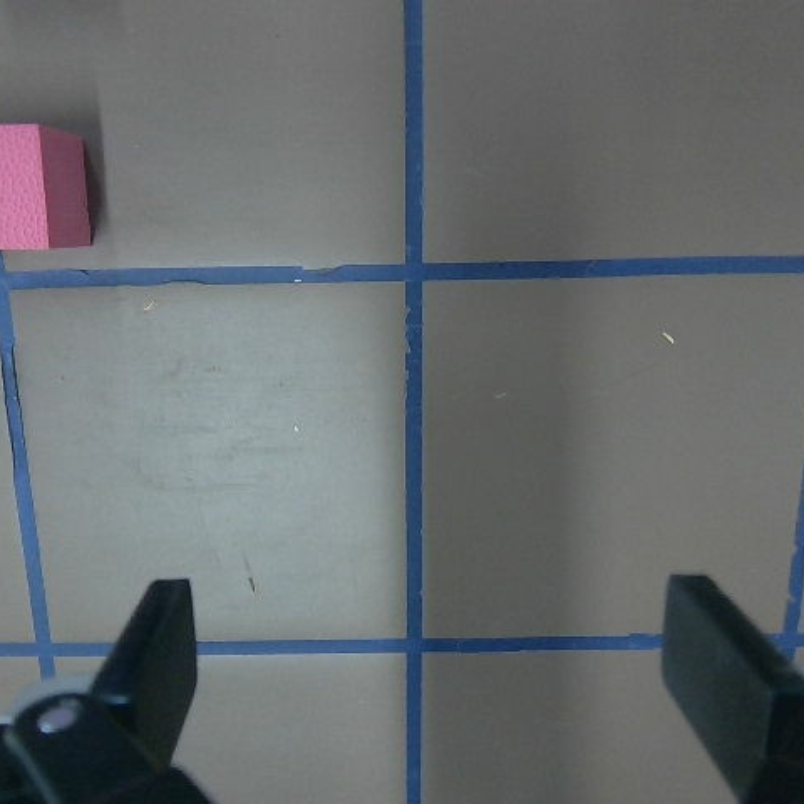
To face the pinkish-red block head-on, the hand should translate 19.6 centimetres to the left and 9.5 centimetres up.
